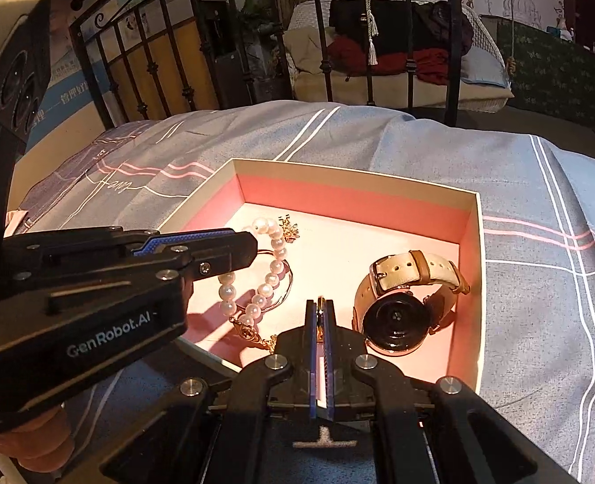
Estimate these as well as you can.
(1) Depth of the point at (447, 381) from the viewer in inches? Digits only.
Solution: 2.5
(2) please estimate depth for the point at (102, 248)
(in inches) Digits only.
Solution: 4.0
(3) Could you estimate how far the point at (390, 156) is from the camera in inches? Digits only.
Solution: 10.3
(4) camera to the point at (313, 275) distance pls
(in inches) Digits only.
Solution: 7.4
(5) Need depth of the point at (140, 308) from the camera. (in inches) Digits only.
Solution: 2.3
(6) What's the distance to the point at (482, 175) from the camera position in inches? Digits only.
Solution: 8.8
